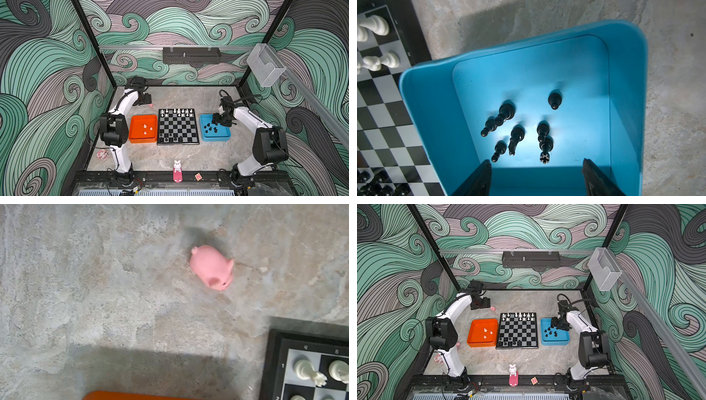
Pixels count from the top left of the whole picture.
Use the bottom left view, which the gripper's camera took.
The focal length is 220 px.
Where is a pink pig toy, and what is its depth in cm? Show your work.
Pixel: (212, 266)
Edges: (190, 255), (232, 279)
Apparent span = sqrt((232 - 190)**2 + (279 - 255)**2) = 48 px
True span ~ 4.4 cm
Depth = focal length * true span / apparent span = 220 * 4.4 / 48 = 20.2 cm
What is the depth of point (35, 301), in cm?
22.4
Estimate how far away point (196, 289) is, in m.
0.228
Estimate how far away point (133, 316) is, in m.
0.228
